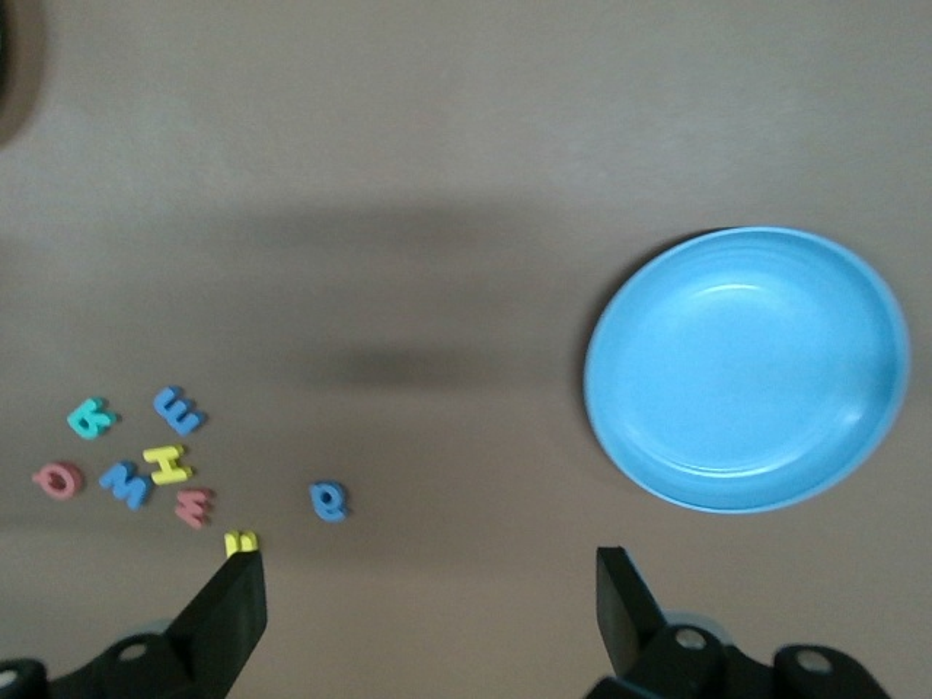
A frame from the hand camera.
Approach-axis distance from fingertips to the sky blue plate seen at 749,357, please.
Around 22 centimetres forward.
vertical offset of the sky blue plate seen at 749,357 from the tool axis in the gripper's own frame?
Go 3 centimetres up.
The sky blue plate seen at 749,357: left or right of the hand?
Right, I think.
